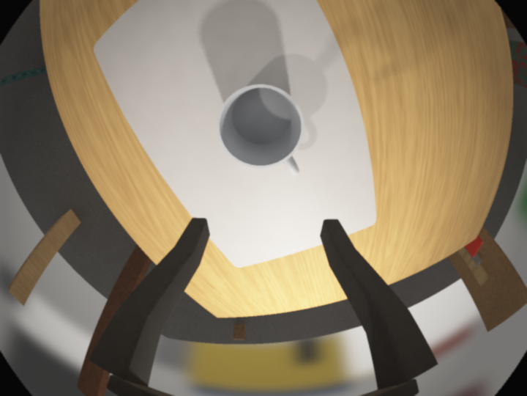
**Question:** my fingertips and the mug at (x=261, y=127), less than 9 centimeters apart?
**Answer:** No

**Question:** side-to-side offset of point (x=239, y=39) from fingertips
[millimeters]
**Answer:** 35 millimeters to the left

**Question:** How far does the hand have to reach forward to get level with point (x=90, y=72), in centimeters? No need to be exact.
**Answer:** Roughly 18 centimeters

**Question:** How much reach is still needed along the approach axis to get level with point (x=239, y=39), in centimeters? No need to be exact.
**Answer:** Roughly 18 centimeters

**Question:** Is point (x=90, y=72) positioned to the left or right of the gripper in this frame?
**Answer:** Left

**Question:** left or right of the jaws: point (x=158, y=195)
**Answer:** Left

